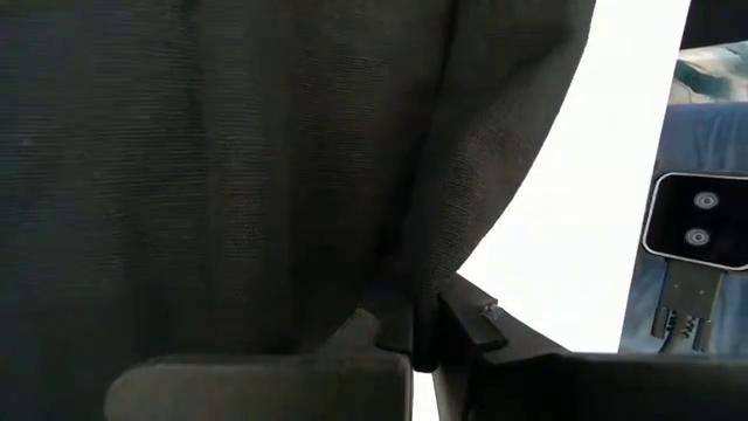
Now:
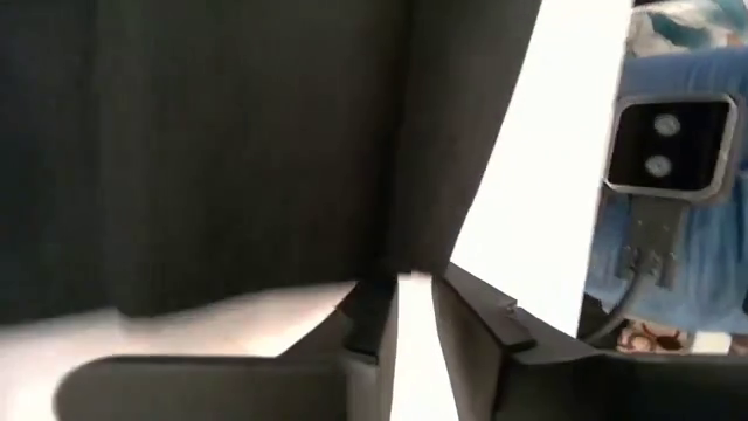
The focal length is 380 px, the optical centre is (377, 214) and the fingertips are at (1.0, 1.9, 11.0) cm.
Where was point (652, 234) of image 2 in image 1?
[690, 297]
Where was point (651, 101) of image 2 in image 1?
[688, 173]
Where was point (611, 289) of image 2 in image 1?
[646, 345]
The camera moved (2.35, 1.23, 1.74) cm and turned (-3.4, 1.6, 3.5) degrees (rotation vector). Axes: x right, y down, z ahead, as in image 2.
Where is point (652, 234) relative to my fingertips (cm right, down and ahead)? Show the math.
Match in image 1: (690, 297)
Lens distortion: small
With the camera's turn undone = (690, 297) rotated by (3.4, -1.6, -3.5) degrees = (673, 254)
Disparity in x = 673 - 652 = 21 px
Pixels from centre = 673 - 377 = 296 px
Depth = (focal length * move right - pixels from centre * move ahead) / disparity = (380 * 2.35 - 296 * 1.74) / 21 = (893 - 515.04) / 21 = 377.96 / 21 = 18.0 cm
Right of the camera: about 13.2 cm
Down from the camera: about 1.0 cm
Offset = (right, down, depth) - fingertips = (13.2, 1.0, 18.0) - (1.0, 1.9, 11.0) = (12.2, -0.9, 7.0) cm
Between the fingers? no
